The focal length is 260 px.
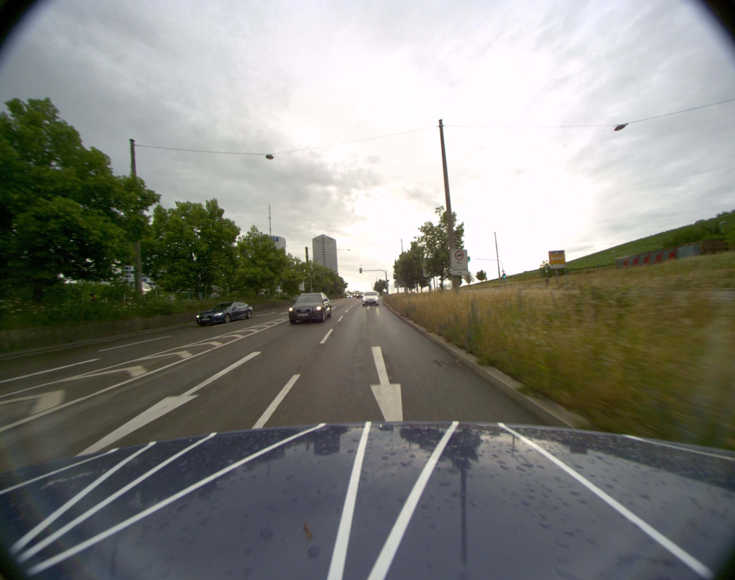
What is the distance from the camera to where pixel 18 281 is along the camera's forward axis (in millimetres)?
11092

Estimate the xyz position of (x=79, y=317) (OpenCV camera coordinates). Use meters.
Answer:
(-13.63, 1.17, 12.17)

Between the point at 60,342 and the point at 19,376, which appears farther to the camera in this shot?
the point at 60,342

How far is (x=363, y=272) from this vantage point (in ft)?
162

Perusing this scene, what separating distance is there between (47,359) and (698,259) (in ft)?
175

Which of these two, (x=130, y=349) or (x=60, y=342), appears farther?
(x=60, y=342)

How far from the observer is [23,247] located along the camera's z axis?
1028 cm

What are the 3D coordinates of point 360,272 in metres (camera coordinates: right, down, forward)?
(-1.66, -4.05, 50.72)

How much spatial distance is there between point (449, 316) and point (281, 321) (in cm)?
1051

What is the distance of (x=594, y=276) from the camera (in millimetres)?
39926

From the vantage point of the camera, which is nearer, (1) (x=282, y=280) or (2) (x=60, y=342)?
(2) (x=60, y=342)

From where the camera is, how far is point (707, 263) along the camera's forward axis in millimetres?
27271

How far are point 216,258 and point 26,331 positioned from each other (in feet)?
39.2

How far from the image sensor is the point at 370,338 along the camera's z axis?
29.6 feet

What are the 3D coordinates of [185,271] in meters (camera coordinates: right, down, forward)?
(-14.12, -1.66, 19.86)

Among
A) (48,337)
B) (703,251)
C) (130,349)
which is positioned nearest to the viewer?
(130,349)

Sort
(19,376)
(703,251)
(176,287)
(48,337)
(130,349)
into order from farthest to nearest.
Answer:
1. (703,251)
2. (176,287)
3. (48,337)
4. (130,349)
5. (19,376)

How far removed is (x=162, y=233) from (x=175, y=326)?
28.3ft

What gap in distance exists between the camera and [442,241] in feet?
74.2

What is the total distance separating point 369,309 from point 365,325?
30.9 ft

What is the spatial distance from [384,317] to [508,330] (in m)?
10.0

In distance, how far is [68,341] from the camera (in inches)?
447

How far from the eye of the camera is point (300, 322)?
14789 mm
